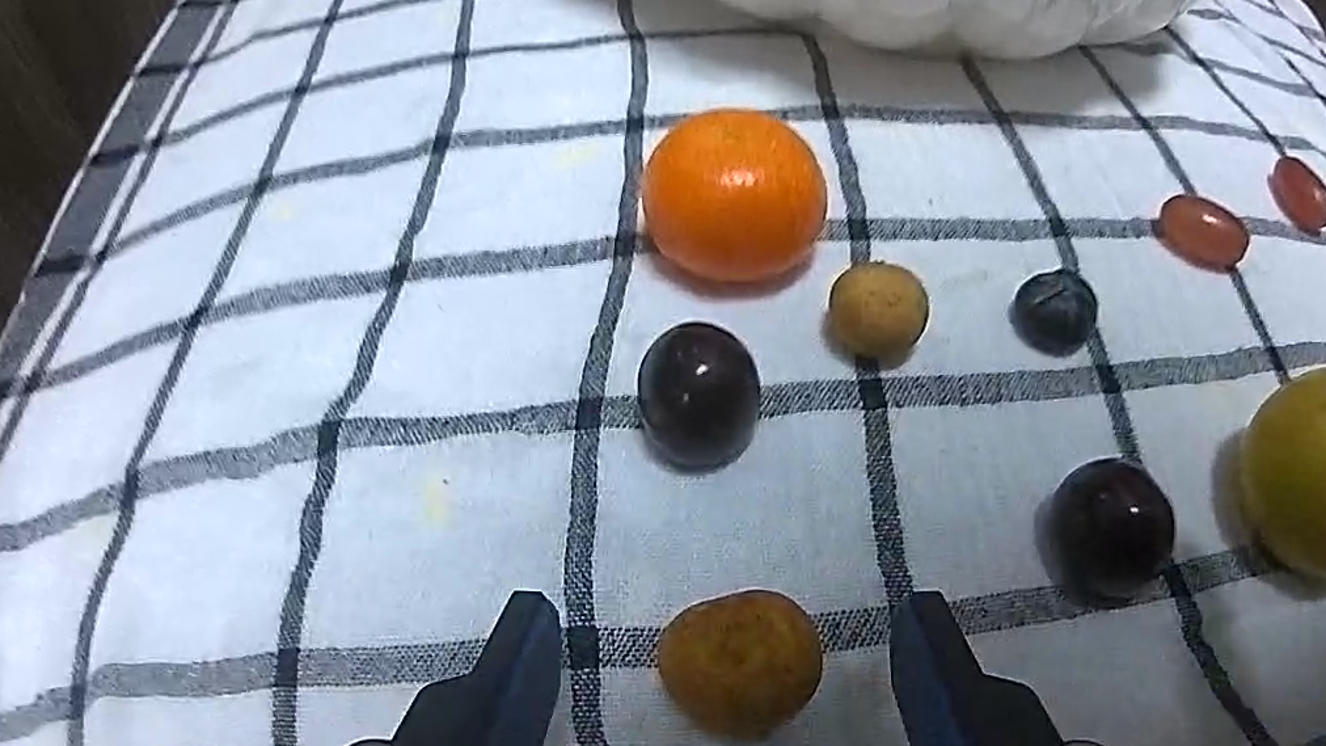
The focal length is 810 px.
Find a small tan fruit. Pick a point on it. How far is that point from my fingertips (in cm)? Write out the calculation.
Where the fingertips would meet: pixel (718, 613), depth ≈ 13.1 cm
Small tan fruit: pixel (875, 310), depth ≈ 17.5 cm
Ahead = object depth - fingertip depth = 17.5 - 13.1 = 4.4 cm
Right of the fingertips ≈ 3.5 cm
Down from the fingertips ≈ -5.5 cm
Total distance = sqrt(ahead^2 + right^2 + down^2) = sqrt(4.4^2 + 3.5^2 + (-5.5)^2) = 7.9 cm
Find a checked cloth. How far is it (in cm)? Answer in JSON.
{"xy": [275, 327], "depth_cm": 18.9}
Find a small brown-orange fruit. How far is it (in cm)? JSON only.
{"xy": [740, 664], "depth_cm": 12.8}
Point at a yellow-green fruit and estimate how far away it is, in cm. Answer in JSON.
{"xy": [1312, 490], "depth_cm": 13.5}
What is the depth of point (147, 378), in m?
0.179
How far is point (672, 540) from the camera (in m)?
0.160
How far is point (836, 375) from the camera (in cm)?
18.5
